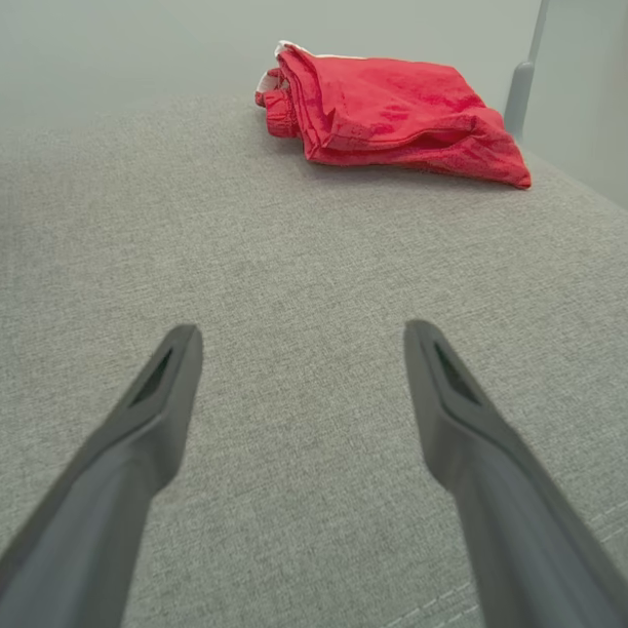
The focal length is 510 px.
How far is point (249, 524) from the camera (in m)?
0.17
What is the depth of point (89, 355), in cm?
22.0
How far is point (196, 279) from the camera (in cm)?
25.3
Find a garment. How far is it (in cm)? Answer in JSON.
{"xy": [378, 111], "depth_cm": 31.5}
